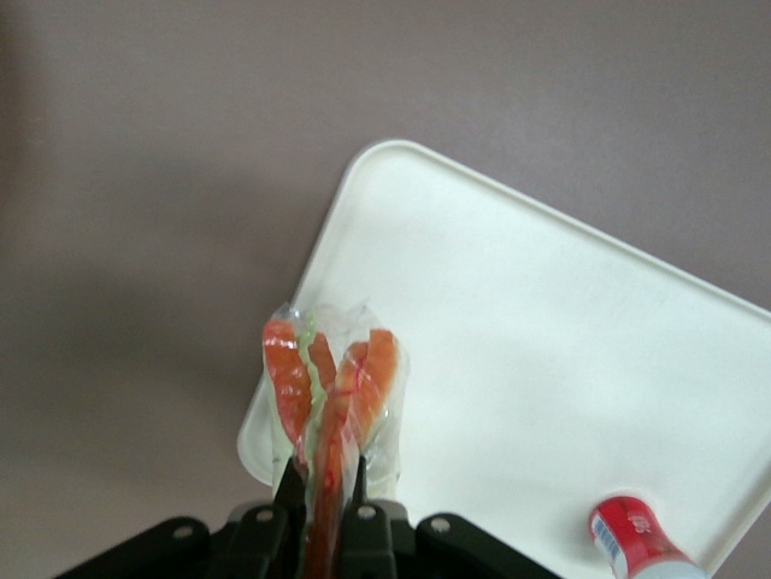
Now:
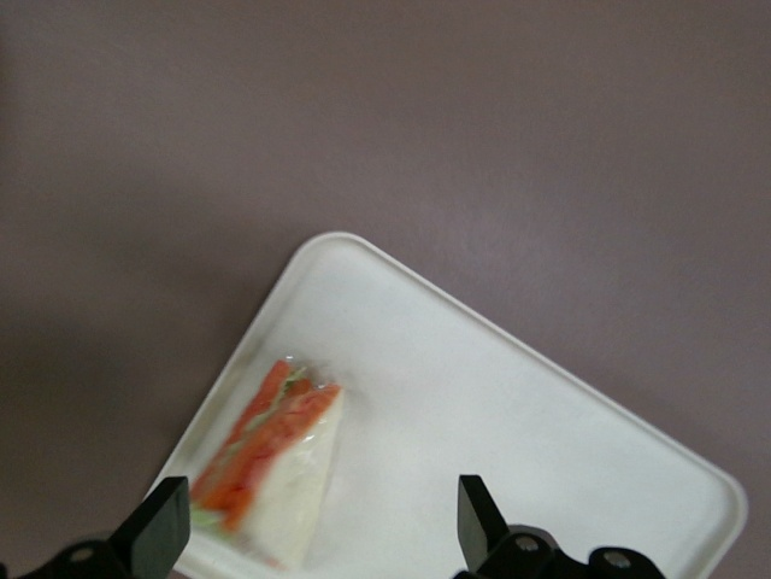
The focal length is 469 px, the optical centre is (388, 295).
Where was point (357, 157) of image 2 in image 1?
[397, 55]
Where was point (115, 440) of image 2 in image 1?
[206, 380]
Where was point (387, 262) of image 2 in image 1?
[443, 166]
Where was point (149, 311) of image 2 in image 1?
[214, 253]
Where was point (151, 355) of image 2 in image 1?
[223, 295]
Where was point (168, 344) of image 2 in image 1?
[237, 282]
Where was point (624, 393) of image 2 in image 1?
[712, 271]
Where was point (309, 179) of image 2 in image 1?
[349, 89]
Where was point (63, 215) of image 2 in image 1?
[114, 168]
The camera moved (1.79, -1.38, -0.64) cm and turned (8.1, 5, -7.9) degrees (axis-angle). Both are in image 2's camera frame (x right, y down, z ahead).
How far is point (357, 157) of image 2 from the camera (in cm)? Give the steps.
Match in image 1: (397, 55)
Lens distortion: small
With the camera's turn undone = (397, 55) rotated by (-8.1, -5, 7.9) degrees = (383, 134)
Disparity in x = 383 − 357 = 26 px
Pixels from centre = 383 − 388 = -5 px
Depth = (focal length × move right − pixels from centre × move ahead) ÷ disparity = (469 × 1.79 − (-5) × (-0.64)) ÷ 26 = (839.51 − 3.2) ÷ 26 = 836.31 ÷ 26 = 32.2 cm
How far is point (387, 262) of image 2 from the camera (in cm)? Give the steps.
Match in image 1: (443, 166)
Lens distortion: small
With the camera's turn undone = (443, 166) rotated by (-8.1, -5, 7.9) degrees = (413, 241)
Disparity in x = 413 − 387 = 26 px
Pixels from centre = 413 − 388 = 25 px
Depth = (focal length × move right − pixels from centre × move ahead) ÷ disparity = (469 × 1.79 − 25 × (-0.64)) ÷ 26 = (839.51 − (-16)) ÷ 26 = 855.51 ÷ 26 = 32.9 cm
